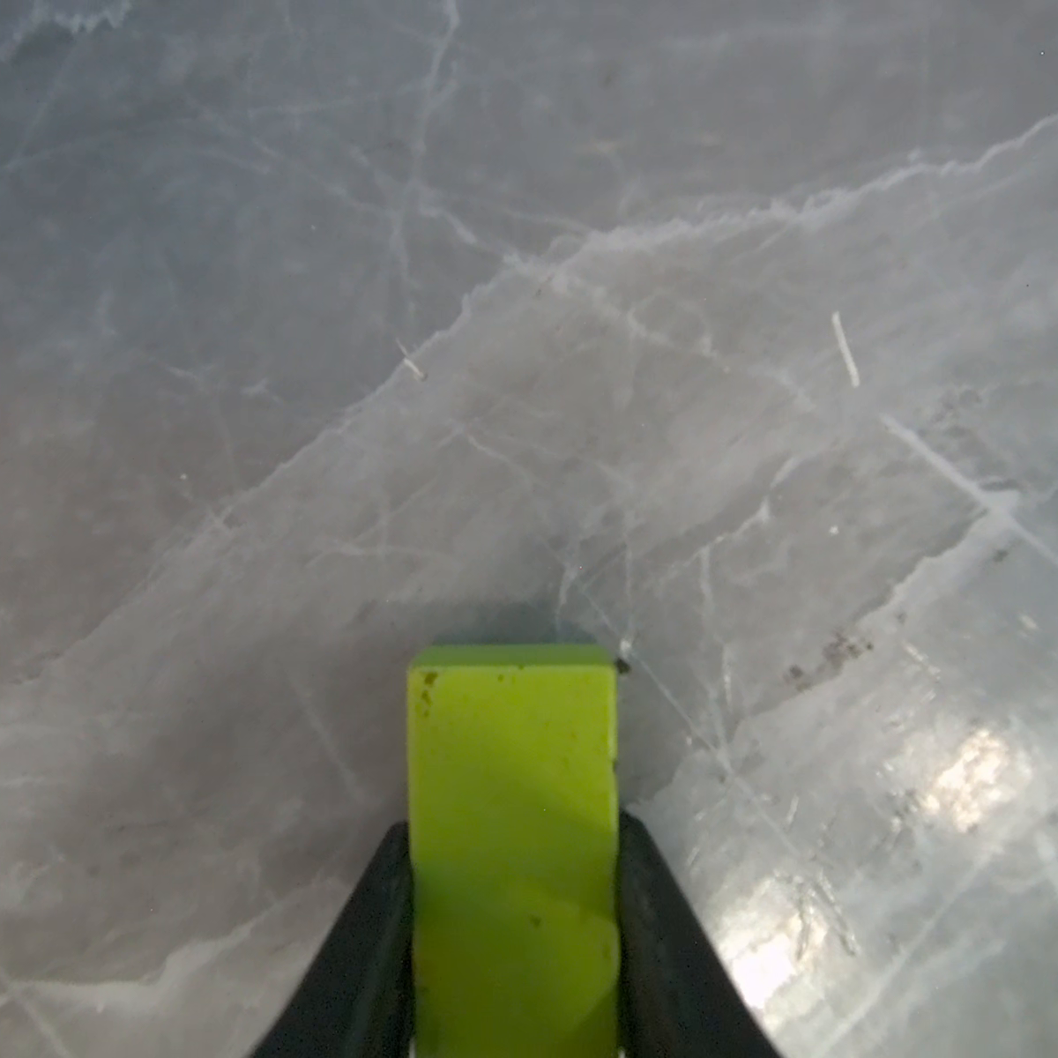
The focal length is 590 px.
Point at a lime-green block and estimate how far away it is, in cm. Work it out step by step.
Pixel: (510, 711)
Endpoints: (411, 853), (616, 851)
Apparent span = sqrt((616 - 411)^2 + (853 - 851)^2) = 205 px
Actual span ≈ 2.9 cm
Distance from the camera = focal length * actual span / apparent span = 590 * 2.9 / 205 = 8.3 cm
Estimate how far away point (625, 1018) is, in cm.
8.4
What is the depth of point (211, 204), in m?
0.105
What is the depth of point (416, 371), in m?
0.102
